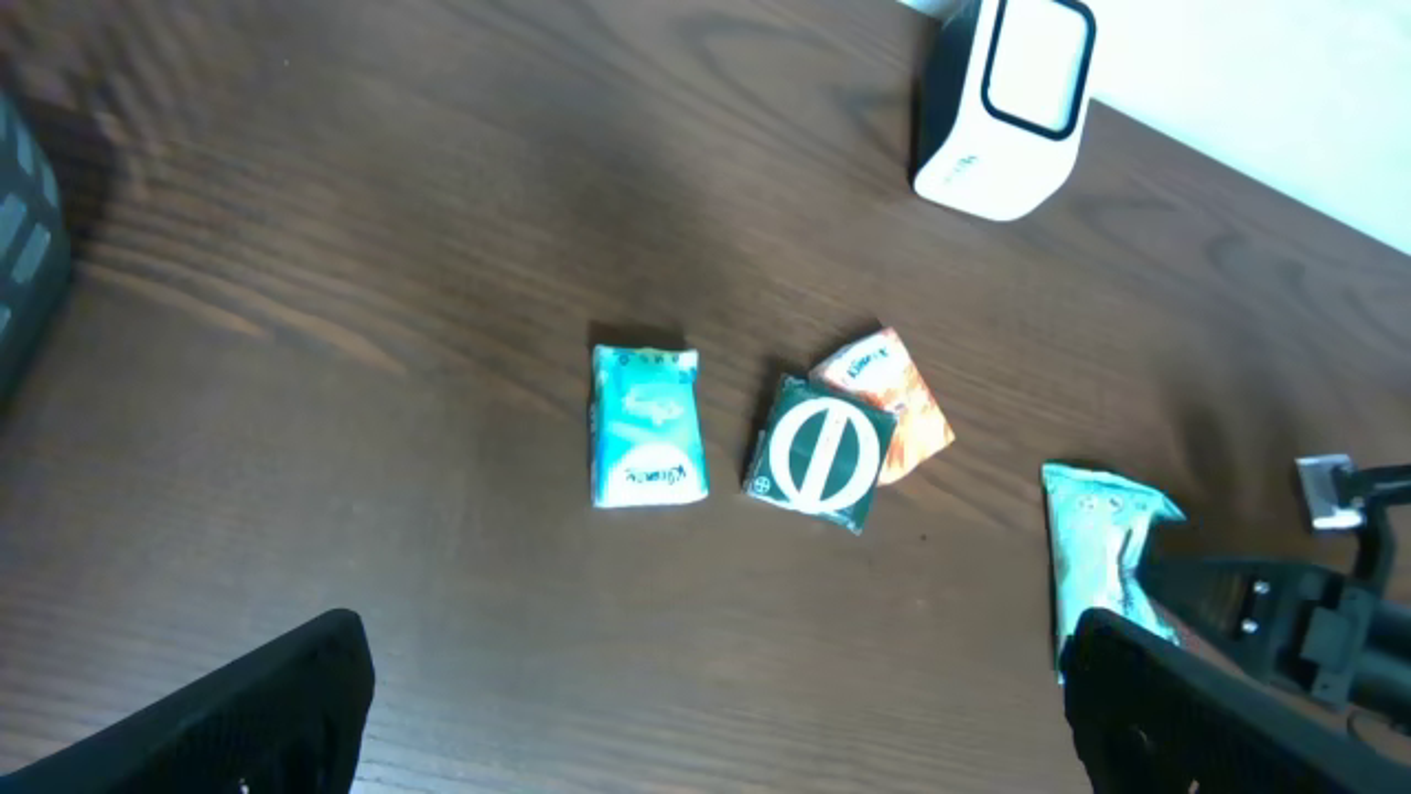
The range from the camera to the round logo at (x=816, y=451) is 36 centimetres.
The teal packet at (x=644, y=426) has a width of 5 centimetres.
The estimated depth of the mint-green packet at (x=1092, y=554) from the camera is 42 centimetres.
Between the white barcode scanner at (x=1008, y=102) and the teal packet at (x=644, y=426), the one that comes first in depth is the teal packet.
